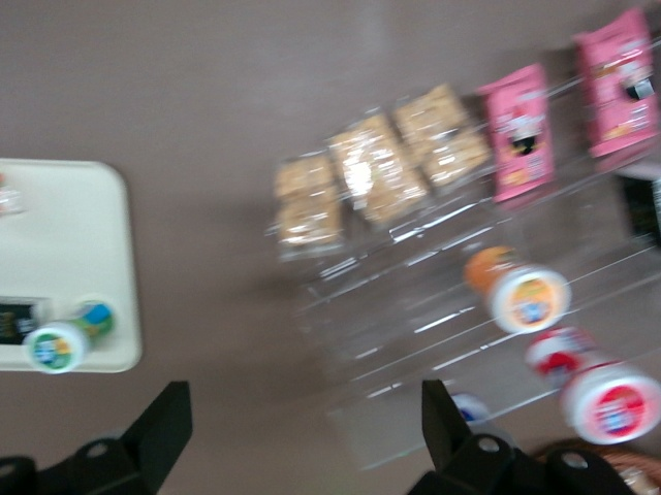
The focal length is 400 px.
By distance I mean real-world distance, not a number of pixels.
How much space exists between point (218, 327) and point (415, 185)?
0.30 meters

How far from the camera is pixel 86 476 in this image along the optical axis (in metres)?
0.09

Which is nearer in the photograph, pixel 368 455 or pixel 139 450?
pixel 139 450

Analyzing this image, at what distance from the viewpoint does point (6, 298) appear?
48.6cm

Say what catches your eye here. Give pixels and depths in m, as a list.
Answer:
- tray [63, 237]: 0.473 m
- green gum [61, 343]: 0.418 m

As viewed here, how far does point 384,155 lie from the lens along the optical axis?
0.42m

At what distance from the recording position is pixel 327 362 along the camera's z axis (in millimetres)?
523

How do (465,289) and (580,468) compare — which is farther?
(465,289)

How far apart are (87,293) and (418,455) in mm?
495

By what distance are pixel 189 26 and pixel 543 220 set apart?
459mm

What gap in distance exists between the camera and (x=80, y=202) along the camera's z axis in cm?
46.2

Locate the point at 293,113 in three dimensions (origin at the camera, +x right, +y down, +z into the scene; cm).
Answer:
(-4.6, -15.0, 44.4)

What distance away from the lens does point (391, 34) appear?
424mm

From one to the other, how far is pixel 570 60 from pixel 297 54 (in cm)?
29.9

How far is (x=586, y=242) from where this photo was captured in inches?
19.16

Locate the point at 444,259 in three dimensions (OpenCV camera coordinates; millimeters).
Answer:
(134, 14, 488)

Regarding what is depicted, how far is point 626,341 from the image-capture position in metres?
0.52

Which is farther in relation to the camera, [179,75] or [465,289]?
[465,289]
